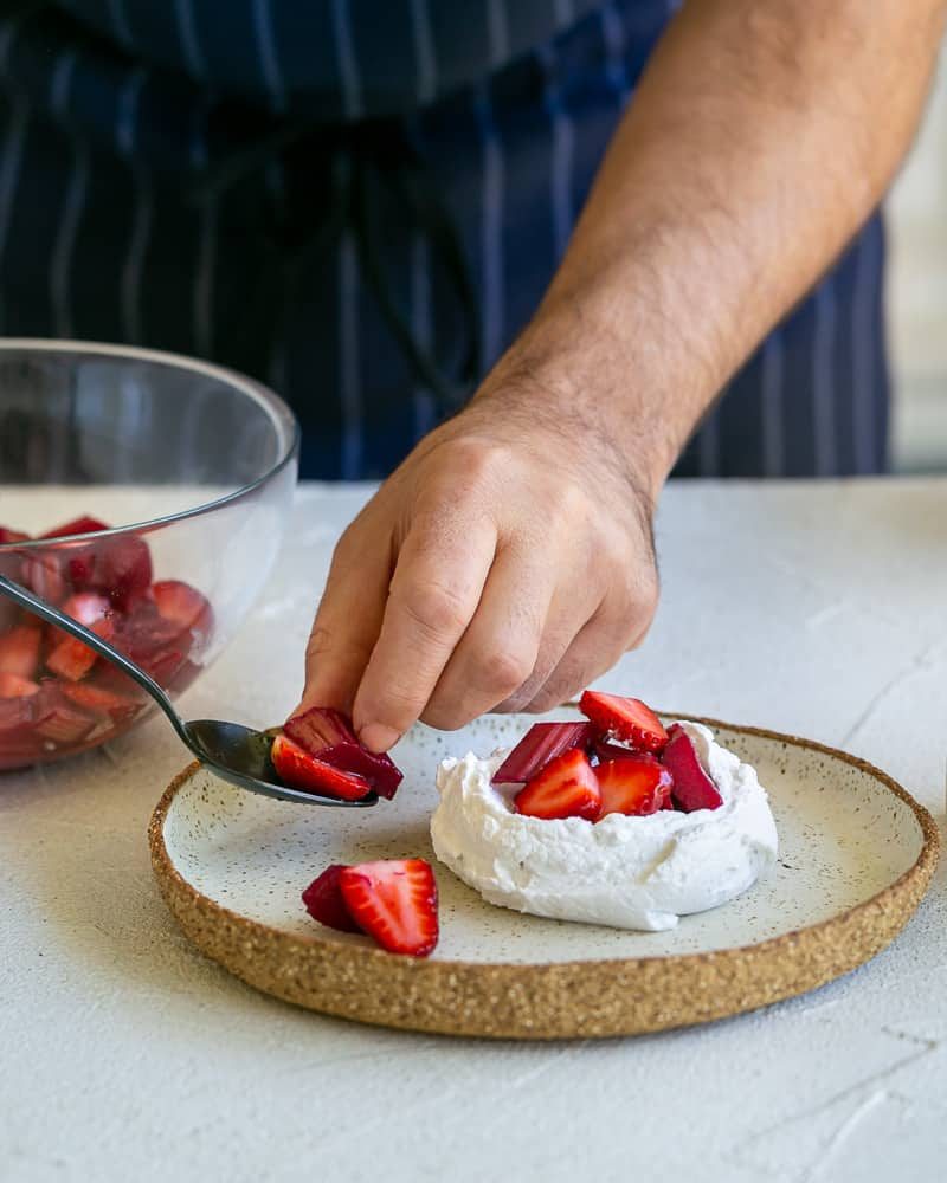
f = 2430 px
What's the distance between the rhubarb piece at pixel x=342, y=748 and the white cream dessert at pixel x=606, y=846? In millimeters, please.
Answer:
Roughly 97 millimeters.
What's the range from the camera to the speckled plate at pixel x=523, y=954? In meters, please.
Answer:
Roughly 0.658 meters.
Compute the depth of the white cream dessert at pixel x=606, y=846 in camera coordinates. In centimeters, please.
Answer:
Roughly 67.5 centimeters.
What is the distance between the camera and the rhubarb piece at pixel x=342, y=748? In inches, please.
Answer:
Roughly 28.8 inches.
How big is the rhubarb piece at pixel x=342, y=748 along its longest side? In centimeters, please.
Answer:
Roughly 3.8 centimeters.
